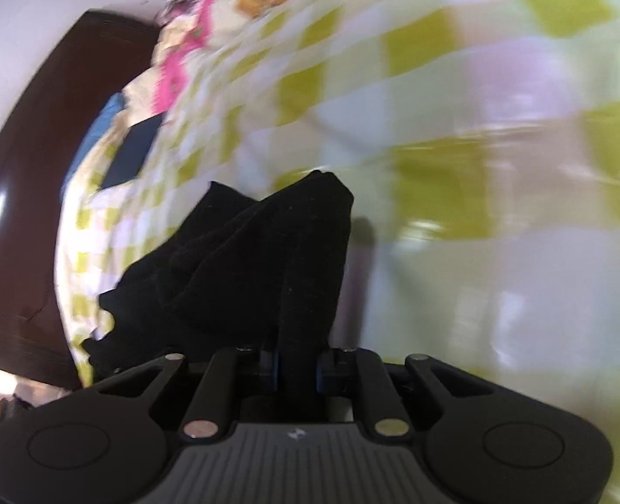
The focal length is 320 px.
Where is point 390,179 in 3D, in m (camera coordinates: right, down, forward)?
(0.041, -0.037, 0.160)

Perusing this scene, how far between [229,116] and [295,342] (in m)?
0.303

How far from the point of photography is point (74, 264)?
676 millimetres

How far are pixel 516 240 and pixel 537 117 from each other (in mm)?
59

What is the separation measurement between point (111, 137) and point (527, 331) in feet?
3.117

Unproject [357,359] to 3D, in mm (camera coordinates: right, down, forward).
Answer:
(14, 31, 90)

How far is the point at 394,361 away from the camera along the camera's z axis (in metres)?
0.129

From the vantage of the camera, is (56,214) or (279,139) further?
(56,214)

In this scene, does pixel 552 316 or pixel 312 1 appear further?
pixel 312 1

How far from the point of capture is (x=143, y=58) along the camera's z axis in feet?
3.483

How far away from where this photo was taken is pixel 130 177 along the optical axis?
25.78 inches

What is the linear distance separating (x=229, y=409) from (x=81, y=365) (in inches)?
31.75

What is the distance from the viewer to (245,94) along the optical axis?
0.318 metres

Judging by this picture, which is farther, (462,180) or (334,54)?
(334,54)

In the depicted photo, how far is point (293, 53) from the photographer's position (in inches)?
11.26

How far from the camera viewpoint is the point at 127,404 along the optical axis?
2.26 inches

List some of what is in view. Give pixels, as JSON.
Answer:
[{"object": "pants", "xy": [257, 260]}]

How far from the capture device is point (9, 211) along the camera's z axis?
0.717 m
